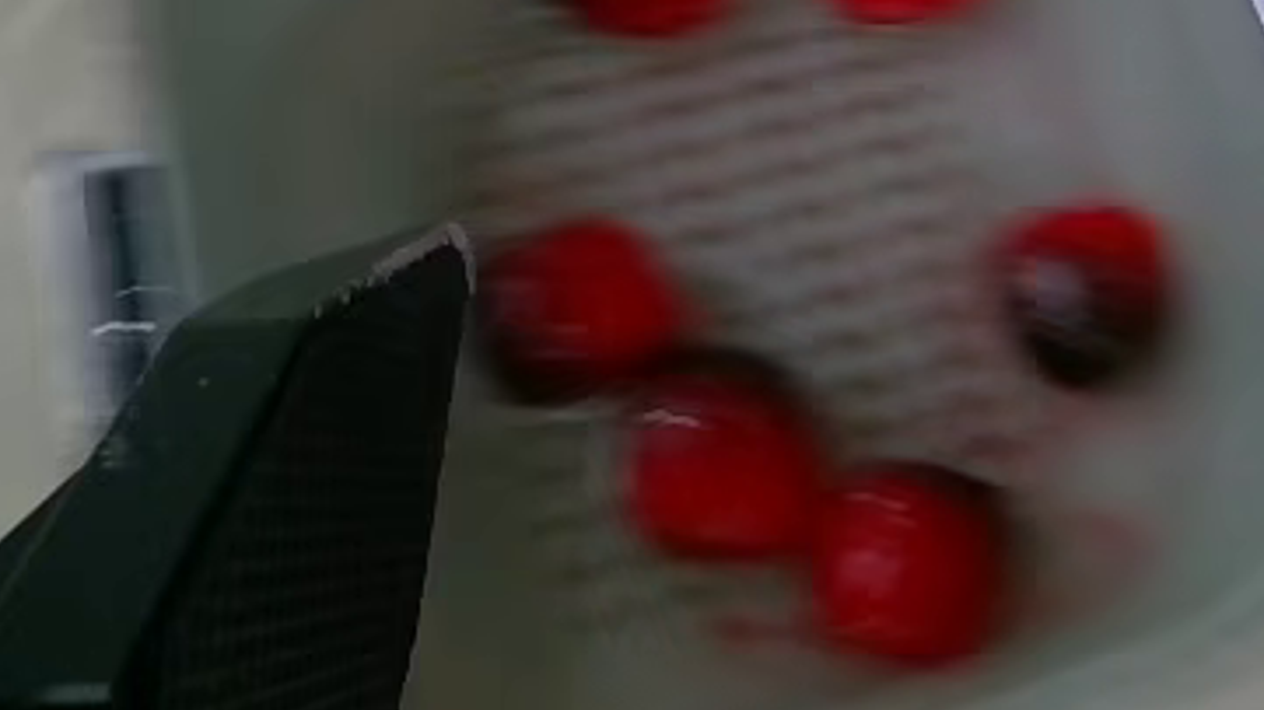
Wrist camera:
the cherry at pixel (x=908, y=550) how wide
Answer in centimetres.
2.8cm
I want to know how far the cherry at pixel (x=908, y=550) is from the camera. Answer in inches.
7.8in
